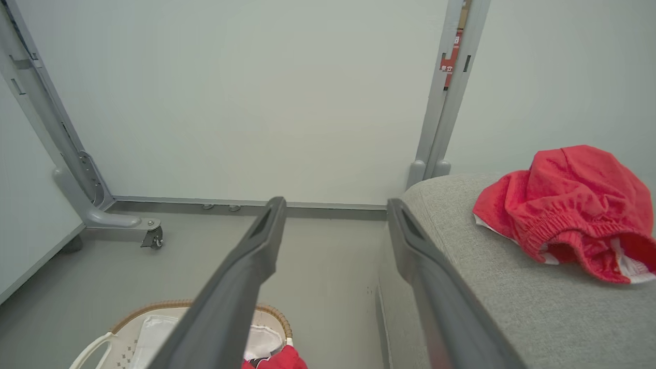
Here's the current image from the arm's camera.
Check whether the distance from the camera to the spot at pixel x=425, y=155 is below 1000 mm. Return JSON.
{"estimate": true}
Which one is more in the foreground, the spot at pixel x=429, y=13 or the spot at pixel x=510, y=313? Return JSON.
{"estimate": "spot at pixel x=510, y=313"}
What is the distance between the camera and the spot at pixel x=308, y=16? Answer in millimeters. Return JSON.
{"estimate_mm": 552}
How far away does the spot at pixel x=71, y=193 sit from the point where this was shot? Answer in millimeters. Return JSON.
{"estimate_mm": 654}
How much is the distance from the spot at pixel x=495, y=229 to the spot at pixel x=425, y=155? Answer in millimeters. Return JSON.
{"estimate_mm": 443}
How far apart, point to point, are the spot at pixel x=71, y=193 and the spot at pixel x=55, y=261? Answer in millimeters. Return JSON.
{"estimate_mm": 227}
Give me the range from the camera to the spot at pixel x=495, y=229. Answer in millimeters. Return JSON.
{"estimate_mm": 277}
